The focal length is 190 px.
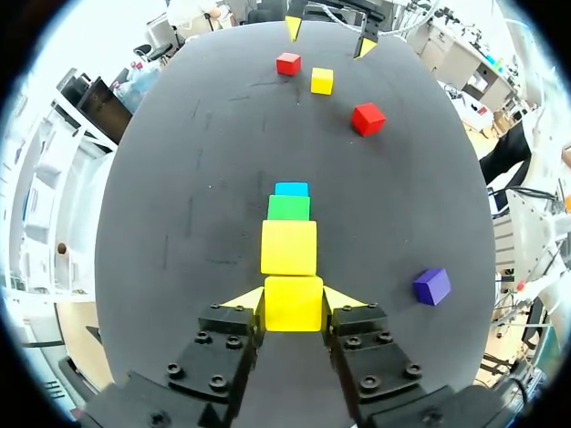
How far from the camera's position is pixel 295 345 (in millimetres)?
165

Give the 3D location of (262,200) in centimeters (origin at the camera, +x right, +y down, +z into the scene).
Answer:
(-2.5, -1.5, 20.7)

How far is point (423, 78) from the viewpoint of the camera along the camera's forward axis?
0.26m

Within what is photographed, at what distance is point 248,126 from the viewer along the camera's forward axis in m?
0.23

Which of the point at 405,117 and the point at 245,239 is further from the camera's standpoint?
the point at 405,117

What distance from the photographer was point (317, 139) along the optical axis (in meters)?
0.22

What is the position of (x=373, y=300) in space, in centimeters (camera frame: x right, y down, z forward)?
(9.2, 9.1, 17.3)

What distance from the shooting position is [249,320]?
71mm

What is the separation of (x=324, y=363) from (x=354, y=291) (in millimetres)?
89

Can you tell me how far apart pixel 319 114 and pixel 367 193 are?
0.415ft

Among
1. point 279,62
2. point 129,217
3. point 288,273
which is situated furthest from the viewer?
point 279,62

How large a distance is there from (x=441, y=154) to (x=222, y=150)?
0.32 metres

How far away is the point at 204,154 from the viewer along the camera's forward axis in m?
0.23

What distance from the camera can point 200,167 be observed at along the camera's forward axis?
0.22 m

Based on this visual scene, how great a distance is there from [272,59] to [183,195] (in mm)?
297

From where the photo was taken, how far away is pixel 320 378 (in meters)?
0.15

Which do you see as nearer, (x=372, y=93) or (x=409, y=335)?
(x=409, y=335)

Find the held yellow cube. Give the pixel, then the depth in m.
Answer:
(293, 304), 0.096 m
